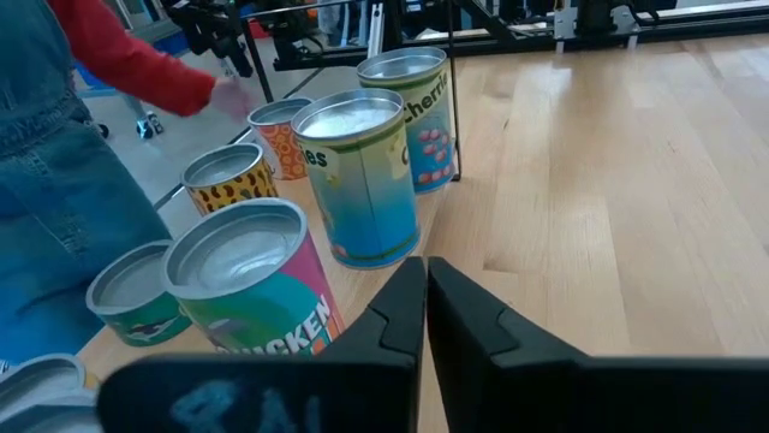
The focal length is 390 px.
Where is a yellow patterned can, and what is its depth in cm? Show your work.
Pixel: (228, 176)
Opposite edges: (185, 187), (267, 167)
Size in pixels = sqrt((267 - 185)^2 + (187 - 167)^2) = 84 px
True size ≈ 6.0 cm
Distance from the camera = focal length * true size / size in pixels = 390 * 6.0 / 84 = 27.9 cm
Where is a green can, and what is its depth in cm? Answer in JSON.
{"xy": [129, 300], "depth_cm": 24.2}
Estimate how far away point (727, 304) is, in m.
0.249
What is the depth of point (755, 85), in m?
0.474
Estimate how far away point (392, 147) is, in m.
0.229
